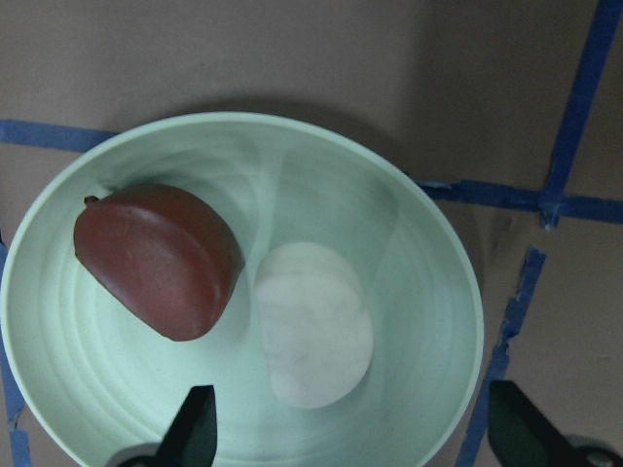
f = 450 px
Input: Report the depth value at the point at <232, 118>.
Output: 15.3cm
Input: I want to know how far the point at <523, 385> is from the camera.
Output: 22.6cm
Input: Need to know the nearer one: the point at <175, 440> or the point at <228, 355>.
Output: The point at <175, 440>
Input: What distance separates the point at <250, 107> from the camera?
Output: 17.9cm
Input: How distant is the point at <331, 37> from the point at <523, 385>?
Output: 18.8cm
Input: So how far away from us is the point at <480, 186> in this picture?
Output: 19.0cm
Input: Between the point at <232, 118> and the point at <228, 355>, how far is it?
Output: 11.7cm
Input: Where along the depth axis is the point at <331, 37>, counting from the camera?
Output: 17.0cm
